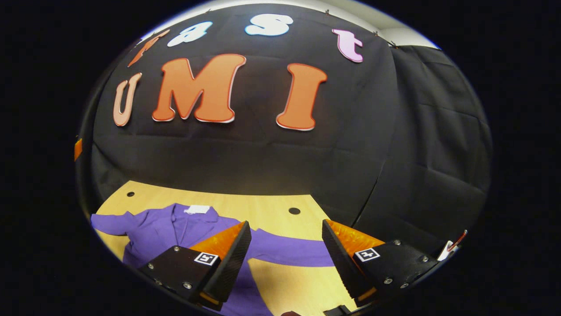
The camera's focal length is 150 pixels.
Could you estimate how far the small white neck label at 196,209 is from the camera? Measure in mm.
447 mm
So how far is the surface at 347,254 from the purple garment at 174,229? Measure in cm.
49.0 cm
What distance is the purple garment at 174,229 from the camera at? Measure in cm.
30.2 cm
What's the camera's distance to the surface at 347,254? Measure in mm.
68 mm
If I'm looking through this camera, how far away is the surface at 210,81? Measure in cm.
38.0 cm
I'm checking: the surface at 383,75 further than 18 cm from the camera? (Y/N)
Y
